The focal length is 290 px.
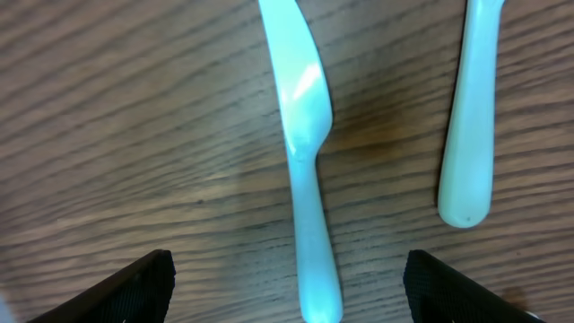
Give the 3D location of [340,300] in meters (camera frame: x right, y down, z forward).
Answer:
(0.030, 0.074, 0.153)

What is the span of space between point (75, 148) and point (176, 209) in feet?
0.20

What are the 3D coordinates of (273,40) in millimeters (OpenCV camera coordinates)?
(-5, -52, 127)

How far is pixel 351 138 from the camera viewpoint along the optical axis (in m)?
0.13

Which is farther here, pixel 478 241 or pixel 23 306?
pixel 23 306

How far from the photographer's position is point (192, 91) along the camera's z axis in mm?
137

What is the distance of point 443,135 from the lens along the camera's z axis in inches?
5.11

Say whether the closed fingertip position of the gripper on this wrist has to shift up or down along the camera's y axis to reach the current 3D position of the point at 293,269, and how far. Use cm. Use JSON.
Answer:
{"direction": "down", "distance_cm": 2.3}

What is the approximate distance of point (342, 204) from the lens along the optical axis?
5.59 inches

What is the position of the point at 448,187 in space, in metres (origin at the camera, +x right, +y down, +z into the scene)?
(0.073, 0.012, 0.129)

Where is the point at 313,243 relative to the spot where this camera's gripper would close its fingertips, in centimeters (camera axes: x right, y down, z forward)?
(1.5, 0.7, 5.1)

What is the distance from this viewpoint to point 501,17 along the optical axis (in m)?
0.12

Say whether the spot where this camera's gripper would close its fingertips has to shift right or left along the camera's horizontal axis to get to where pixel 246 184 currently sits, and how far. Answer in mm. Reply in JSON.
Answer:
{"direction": "left", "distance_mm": 19}

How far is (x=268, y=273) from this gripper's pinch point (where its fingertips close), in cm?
6.6

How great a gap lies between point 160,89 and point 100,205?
0.241 ft

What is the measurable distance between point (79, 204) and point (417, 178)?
0.580 feet

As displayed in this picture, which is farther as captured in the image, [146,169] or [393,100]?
[146,169]

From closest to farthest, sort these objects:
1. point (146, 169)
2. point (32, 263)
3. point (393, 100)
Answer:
point (393, 100)
point (146, 169)
point (32, 263)

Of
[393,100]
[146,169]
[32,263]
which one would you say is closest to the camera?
[393,100]

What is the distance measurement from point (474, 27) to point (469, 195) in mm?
71

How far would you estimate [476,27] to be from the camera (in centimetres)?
11.7

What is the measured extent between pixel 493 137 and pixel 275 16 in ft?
0.35

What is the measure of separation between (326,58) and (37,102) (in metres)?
0.15

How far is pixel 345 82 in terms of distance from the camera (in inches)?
5.08

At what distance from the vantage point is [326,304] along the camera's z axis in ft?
0.50

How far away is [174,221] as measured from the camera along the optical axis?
0.505 ft

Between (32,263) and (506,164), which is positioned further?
(32,263)
